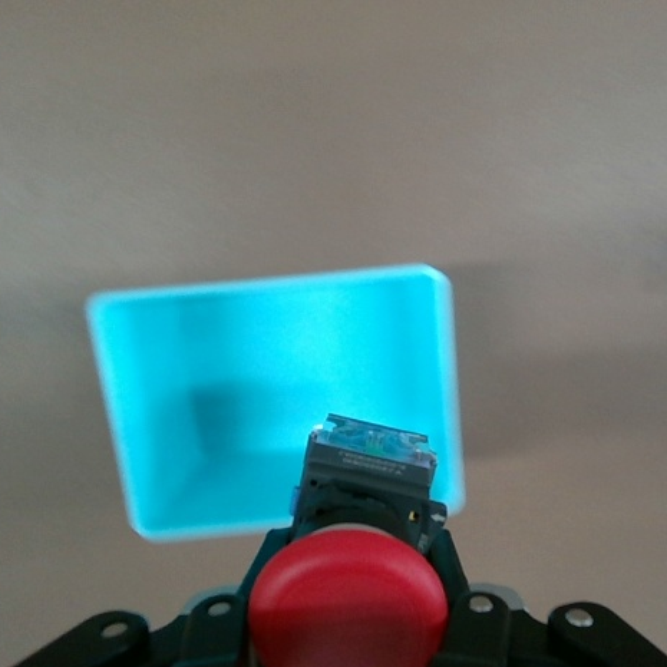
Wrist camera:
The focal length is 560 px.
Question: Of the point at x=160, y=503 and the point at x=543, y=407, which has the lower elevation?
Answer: The point at x=543, y=407

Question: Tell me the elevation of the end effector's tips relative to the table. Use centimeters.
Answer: About 14.5 centimeters

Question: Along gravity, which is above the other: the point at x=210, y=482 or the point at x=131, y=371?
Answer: The point at x=131, y=371

